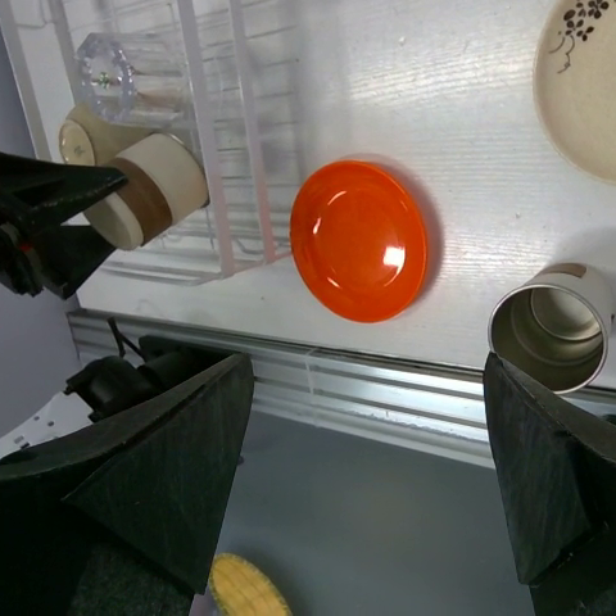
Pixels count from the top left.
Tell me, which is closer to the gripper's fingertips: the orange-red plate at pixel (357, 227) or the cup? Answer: The cup.
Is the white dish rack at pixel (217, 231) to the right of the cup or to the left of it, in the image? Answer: Left.
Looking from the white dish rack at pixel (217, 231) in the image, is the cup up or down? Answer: Down.
